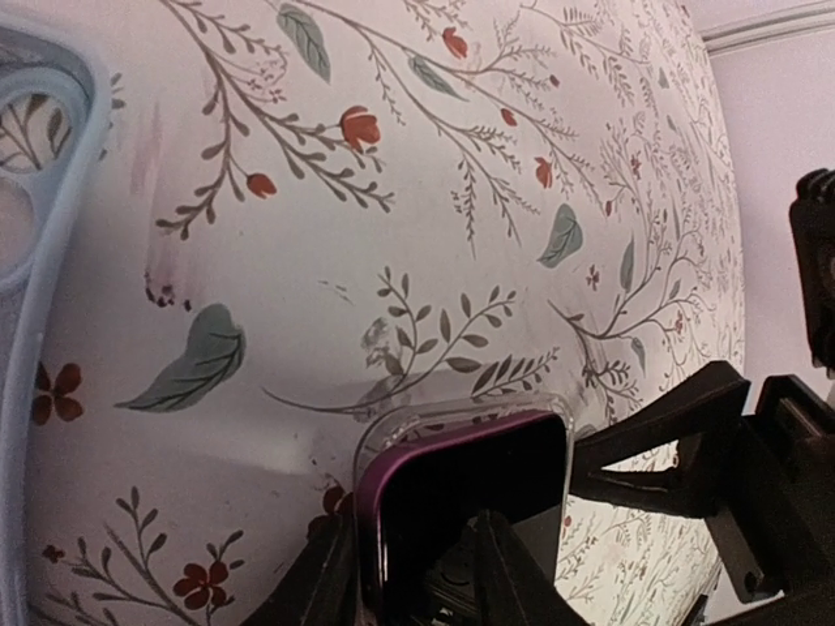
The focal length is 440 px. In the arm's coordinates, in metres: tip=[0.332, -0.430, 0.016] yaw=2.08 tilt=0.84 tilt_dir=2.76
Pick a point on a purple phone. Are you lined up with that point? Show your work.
Purple phone: at (422, 492)
Where the gripper would land if lowered vertically: (415, 531)
Offset right in the image ≈ -0.001 m
Offset up in the image ≈ 0.012 m
Image right, in the arm's axes = (cos(yaw), sin(yaw)) = (cos(2.08), sin(2.08)) = (-0.487, 0.873)
Image up, in the arm's axes = (-sin(yaw), cos(yaw)) = (-0.873, -0.487)
Move = offset right · image right + offset up · image up = -0.001 · (-0.487, 0.873) + 0.012 · (-0.873, -0.487) = (-0.010, -0.007) m
Target = tip + move = (0.332, -0.430) + (-0.010, -0.007) = (0.322, -0.437) m
Distance to move = √((-0.010)² + (-0.007)²) = 0.012 m
Lined up (within 0.02 m)? 0.012 < 0.02, so yes
